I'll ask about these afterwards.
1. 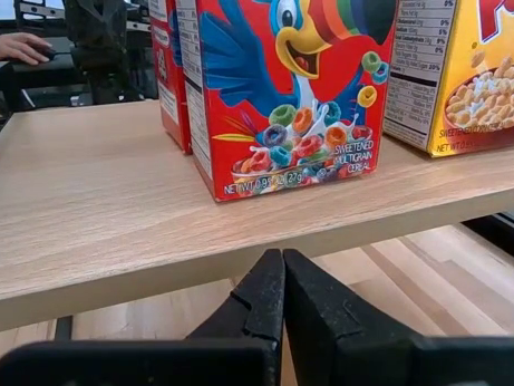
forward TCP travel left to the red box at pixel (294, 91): 38 mm
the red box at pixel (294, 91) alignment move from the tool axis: right by 5 mm / up by 47 mm
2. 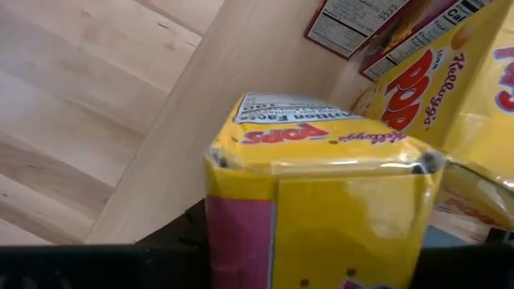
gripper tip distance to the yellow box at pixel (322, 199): 60 mm
